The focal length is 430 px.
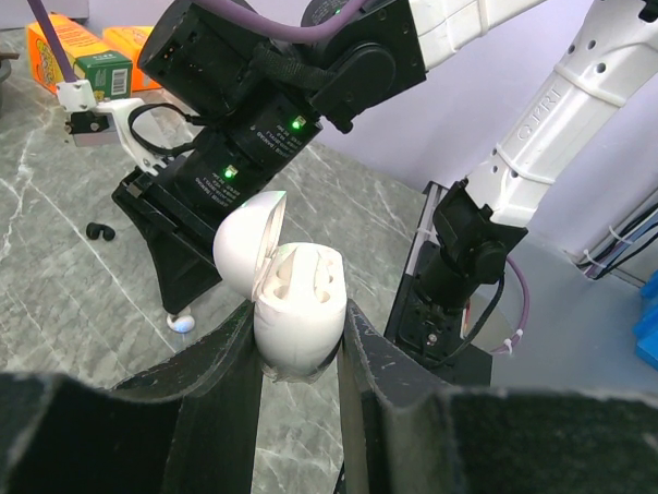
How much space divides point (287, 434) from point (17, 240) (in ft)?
1.005

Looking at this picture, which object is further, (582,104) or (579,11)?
(579,11)

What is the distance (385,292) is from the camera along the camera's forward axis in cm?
51.1

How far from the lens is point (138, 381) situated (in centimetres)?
7.5

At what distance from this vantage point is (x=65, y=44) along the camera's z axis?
0.538m

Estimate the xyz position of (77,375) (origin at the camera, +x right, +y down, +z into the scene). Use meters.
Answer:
(-0.194, 0.099, 0.321)

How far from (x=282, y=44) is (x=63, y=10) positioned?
72.6cm

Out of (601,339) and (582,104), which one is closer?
(582,104)

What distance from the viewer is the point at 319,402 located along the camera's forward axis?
376 mm

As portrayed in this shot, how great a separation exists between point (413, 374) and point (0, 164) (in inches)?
21.15

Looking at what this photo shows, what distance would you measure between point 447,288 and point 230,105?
323 mm

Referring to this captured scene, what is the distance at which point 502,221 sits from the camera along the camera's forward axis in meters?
0.408

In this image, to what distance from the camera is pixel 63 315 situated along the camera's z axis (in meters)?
0.353

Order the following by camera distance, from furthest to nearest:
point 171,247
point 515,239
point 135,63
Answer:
point 135,63 > point 515,239 > point 171,247

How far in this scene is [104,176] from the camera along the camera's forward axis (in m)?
0.494

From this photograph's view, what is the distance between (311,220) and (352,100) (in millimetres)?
308

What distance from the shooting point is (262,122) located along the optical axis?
28.1 centimetres

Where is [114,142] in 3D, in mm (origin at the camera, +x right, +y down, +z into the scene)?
(-155, -76, 305)

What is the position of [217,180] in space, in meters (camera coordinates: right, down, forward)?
(-0.079, -0.047, 0.299)

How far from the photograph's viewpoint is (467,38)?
0.274 metres

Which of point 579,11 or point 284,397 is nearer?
point 284,397

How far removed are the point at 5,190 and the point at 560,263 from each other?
0.772 m

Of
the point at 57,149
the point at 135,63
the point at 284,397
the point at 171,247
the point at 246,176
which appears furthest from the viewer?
the point at 135,63
